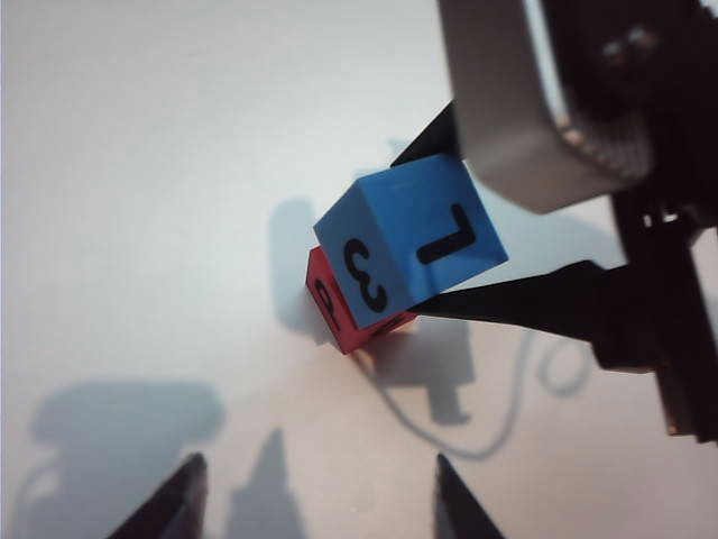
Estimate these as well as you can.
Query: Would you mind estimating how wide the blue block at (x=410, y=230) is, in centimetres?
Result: Looks like 6.9 centimetres.
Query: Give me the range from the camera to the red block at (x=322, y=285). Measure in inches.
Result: Its depth is about 10.8 inches.
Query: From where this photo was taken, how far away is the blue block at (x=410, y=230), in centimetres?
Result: About 19.1 centimetres from the camera.
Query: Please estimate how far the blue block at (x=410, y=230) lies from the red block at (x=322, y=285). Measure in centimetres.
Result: My estimate is 9.5 centimetres.
